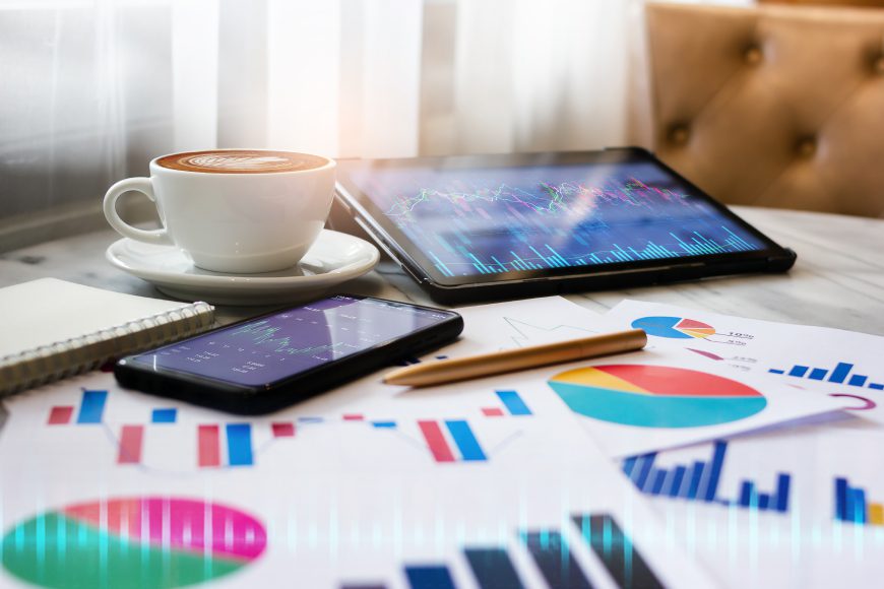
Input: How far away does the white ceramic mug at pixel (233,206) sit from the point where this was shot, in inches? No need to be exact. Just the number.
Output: 28
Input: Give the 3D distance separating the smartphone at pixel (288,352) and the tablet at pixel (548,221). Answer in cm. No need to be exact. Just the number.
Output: 26
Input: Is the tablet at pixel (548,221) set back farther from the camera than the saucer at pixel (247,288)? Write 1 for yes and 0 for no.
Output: 1
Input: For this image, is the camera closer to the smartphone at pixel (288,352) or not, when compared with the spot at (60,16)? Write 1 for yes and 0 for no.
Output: 1
